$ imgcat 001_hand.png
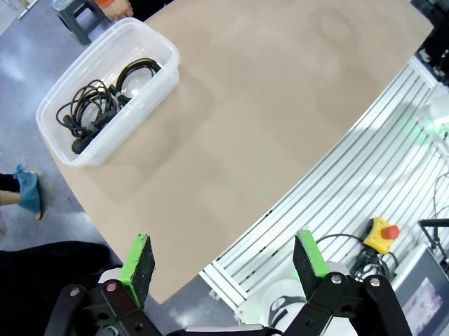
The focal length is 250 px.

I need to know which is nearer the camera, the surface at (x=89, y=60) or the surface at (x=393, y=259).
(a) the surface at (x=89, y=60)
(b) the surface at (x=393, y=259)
a
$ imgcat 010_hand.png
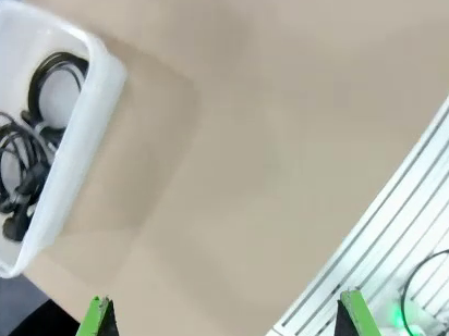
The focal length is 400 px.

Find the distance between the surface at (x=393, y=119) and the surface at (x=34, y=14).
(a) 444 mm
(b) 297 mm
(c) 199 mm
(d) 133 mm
a
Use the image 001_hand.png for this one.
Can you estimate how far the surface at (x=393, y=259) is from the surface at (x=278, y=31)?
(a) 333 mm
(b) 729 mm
b
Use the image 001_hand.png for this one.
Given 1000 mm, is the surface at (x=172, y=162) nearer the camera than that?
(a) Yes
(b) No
a
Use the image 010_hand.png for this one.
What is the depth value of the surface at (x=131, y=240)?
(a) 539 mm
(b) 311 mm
a
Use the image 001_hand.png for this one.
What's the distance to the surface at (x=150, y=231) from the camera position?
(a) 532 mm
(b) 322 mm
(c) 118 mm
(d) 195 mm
a
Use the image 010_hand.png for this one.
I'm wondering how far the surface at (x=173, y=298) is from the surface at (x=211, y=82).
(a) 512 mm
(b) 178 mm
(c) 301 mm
c
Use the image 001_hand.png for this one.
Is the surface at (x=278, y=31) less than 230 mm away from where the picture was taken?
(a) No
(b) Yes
a
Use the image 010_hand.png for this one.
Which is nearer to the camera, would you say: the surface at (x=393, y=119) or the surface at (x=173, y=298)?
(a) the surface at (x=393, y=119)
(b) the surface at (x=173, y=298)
a
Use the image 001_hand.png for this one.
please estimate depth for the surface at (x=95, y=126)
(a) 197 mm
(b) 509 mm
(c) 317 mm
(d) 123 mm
b
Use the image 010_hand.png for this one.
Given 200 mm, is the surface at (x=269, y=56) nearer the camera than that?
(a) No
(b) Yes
a
